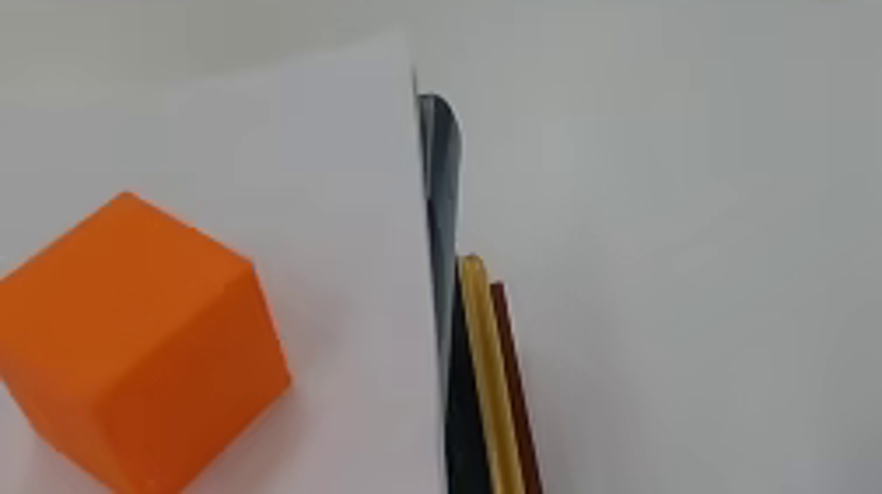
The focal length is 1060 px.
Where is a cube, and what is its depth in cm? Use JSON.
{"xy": [138, 345], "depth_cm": 24.8}
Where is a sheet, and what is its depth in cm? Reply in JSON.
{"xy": [330, 250], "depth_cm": 32.7}
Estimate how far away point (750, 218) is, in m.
0.574
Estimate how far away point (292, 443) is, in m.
0.281
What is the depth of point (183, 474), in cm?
27.2
